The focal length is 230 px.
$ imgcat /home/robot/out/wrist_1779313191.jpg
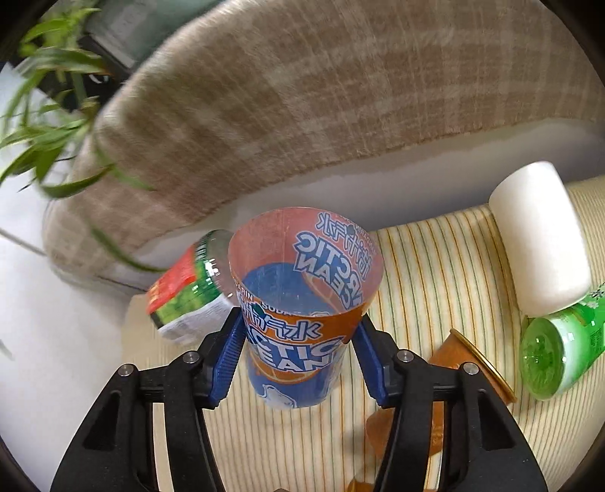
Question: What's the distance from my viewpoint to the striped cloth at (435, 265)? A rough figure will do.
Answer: ~16 cm.

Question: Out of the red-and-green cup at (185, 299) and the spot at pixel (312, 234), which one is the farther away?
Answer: The red-and-green cup at (185, 299).

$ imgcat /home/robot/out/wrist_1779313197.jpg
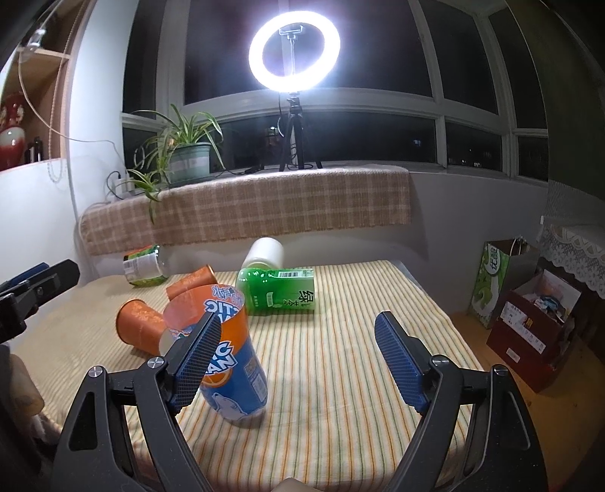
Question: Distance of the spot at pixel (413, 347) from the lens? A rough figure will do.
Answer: ~8 cm.

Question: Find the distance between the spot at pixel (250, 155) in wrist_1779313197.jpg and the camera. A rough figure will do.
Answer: ~119 cm.

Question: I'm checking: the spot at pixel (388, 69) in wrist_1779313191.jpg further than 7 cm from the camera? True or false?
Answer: True.

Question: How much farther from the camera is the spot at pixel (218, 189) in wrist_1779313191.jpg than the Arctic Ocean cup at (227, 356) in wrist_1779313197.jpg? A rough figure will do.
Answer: 4 cm.

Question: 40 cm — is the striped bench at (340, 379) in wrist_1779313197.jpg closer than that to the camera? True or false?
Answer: True.

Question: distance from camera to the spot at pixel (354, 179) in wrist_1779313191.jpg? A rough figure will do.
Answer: ~19 cm.

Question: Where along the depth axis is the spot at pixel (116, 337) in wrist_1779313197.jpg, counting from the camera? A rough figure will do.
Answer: ~28 cm.

